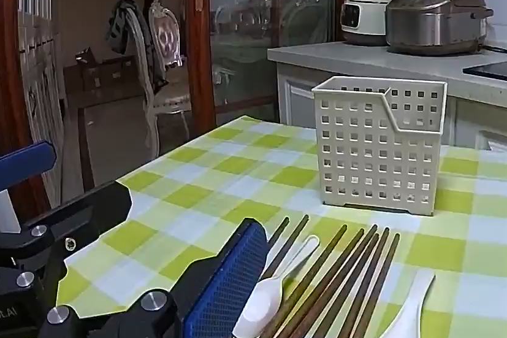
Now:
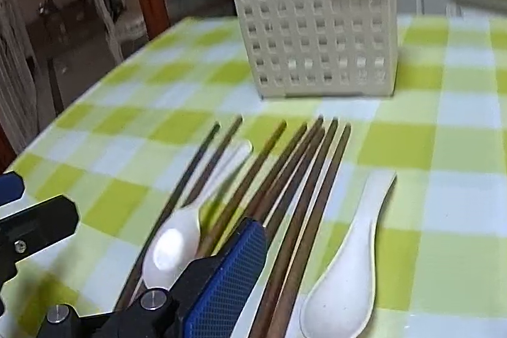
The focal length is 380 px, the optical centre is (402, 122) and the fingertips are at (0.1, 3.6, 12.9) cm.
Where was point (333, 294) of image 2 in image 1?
out of view
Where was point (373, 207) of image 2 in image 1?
[420, 294]
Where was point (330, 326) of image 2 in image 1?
out of view
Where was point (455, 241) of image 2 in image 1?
[478, 321]
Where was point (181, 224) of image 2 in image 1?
[265, 292]
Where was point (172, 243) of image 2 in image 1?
[258, 306]
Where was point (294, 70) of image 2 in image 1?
[356, 185]
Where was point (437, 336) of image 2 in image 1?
out of view
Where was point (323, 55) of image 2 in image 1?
[381, 177]
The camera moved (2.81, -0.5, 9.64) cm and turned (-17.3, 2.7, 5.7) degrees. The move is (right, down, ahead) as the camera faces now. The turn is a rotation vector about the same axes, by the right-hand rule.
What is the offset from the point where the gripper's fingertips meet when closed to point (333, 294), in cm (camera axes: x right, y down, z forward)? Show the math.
Match in image 1: out of view, so can't triangulate
Depth by eye ≈ 18.6 cm
Right of the camera ≈ -3.7 cm
Down from the camera ≈ 9.2 cm
Offset = (right, down, depth) - fingertips = (-3.7, 9.2, 18.6) - (0.1, 3.6, 12.9) = (-3.8, 5.6, 5.7) cm
Would closing now pinch that exact spot? no
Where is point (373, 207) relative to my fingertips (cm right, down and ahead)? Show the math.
Match in image 1: (420, 294)
Lens distortion: too large to triangulate
Depth by eye ≈ 24.4 cm
Right of the camera = (x - centre x) × depth / focal length = (373 - 402) × 24.4 / 380 = -1.9 cm
Down from the camera = (y - centre y) × depth / focal length = (207 - 122) × 24.4 / 380 = 5.5 cm
Offset = (right, down, depth) - fingertips = (-1.9, 5.5, 24.4) - (0.1, 3.6, 12.9) = (-2.0, 1.9, 11.5) cm
Would closing now pinch that exact spot? no
